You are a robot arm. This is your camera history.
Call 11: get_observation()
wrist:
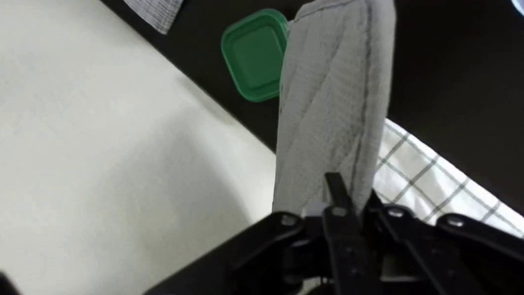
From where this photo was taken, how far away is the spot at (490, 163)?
I'd say 363 millimeters.

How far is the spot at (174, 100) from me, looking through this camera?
It's about 484 millimeters away.

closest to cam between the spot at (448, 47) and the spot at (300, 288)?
The closer one is the spot at (300, 288).

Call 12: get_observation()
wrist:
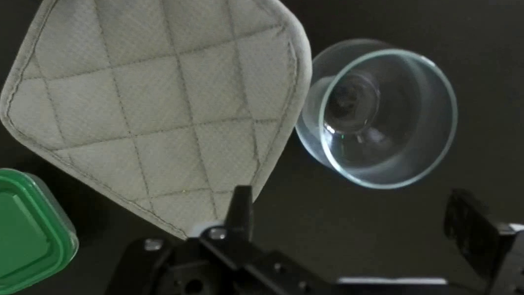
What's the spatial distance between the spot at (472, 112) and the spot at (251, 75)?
It's about 175 millimeters.

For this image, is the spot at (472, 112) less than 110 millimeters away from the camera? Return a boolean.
false

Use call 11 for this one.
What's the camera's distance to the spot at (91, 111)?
Looks like 425 millimeters.

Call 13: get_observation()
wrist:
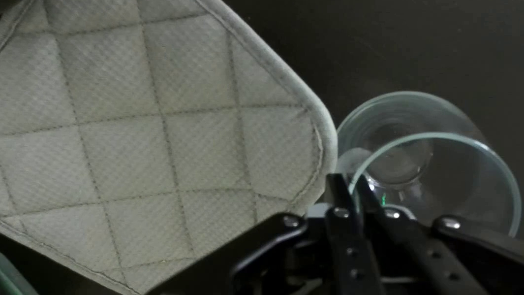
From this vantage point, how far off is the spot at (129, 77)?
It's about 228 millimeters away.

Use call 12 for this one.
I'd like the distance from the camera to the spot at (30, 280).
Roughly 292 millimeters from the viewpoint.

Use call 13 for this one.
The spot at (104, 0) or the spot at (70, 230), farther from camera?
The spot at (70, 230) is farther.

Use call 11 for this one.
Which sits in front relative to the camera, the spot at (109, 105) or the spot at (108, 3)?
The spot at (109, 105) is nearer the lens.

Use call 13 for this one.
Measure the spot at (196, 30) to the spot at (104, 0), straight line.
About 54 millimeters apart.

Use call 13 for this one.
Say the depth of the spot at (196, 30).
223 millimeters, roughly.

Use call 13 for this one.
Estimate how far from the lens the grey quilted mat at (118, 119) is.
About 235 millimeters.

